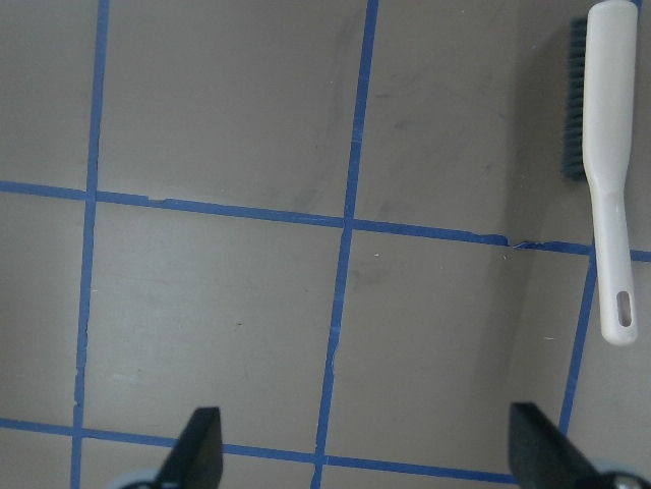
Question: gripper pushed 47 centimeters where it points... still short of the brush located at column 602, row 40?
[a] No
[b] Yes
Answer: a

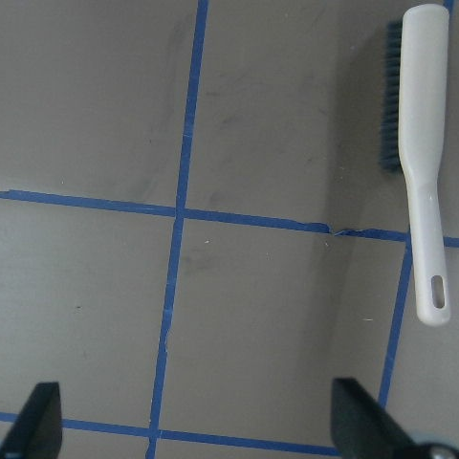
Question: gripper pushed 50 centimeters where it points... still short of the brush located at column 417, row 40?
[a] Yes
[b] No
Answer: b

